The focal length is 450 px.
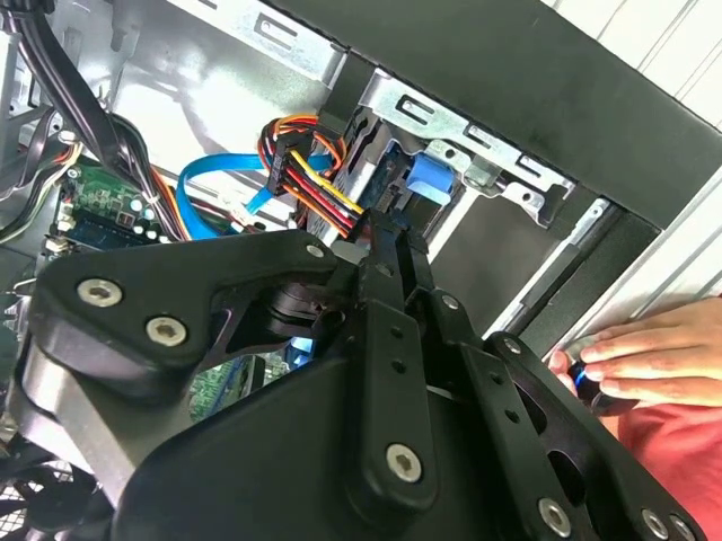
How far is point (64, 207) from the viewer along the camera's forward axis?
0.30 meters

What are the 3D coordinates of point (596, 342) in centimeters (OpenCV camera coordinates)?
(22.1, 6.8, 41.3)

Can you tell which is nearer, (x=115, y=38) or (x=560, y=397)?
(x=560, y=397)

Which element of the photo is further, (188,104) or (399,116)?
(188,104)

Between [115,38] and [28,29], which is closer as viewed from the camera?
[28,29]

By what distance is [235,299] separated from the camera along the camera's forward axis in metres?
0.09

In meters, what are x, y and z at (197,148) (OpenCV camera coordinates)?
(-0.111, -0.083, 0.309)

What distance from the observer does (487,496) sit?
7.2cm

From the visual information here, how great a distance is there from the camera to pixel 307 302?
111mm

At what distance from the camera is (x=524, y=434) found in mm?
80

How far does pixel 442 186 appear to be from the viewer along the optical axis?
164 mm

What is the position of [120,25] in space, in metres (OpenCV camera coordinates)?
(-0.117, -0.119, 0.216)

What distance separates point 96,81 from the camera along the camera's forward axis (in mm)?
226

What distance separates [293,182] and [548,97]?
8.9cm

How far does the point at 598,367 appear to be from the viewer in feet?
1.30

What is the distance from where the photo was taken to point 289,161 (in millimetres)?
163

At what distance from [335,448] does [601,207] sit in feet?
0.47

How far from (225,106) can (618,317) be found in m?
0.39

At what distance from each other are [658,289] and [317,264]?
41.1 cm

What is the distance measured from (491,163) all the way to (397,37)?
6.1 cm

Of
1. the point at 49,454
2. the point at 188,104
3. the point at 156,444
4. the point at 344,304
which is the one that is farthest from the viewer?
the point at 49,454

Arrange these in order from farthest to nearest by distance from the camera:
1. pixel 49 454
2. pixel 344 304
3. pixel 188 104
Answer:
pixel 49 454
pixel 188 104
pixel 344 304

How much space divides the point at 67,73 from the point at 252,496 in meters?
0.18
